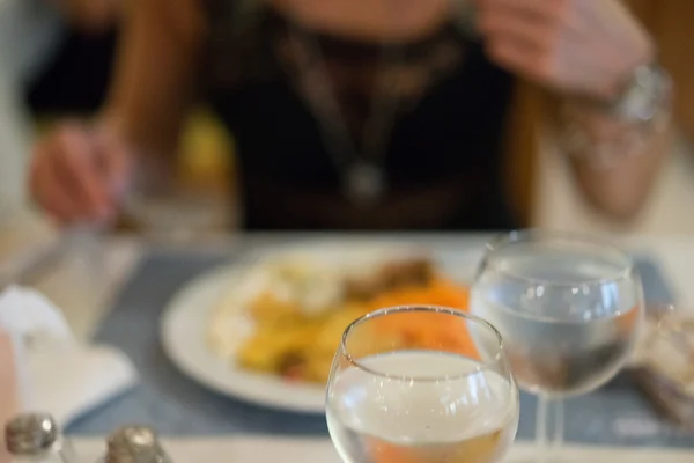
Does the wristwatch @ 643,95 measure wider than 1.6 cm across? yes
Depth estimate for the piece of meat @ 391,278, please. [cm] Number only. 105.7
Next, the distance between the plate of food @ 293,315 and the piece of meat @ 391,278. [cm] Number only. 9.8
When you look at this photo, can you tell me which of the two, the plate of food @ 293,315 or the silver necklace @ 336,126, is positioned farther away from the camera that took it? silver necklace
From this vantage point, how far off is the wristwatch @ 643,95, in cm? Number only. 106.2
